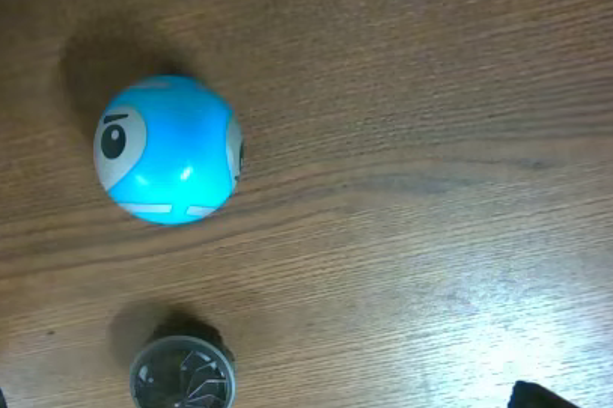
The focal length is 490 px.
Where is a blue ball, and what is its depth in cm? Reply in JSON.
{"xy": [167, 143], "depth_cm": 17.6}
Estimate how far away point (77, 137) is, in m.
0.233
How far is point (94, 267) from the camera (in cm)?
24.9
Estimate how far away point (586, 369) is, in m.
0.261
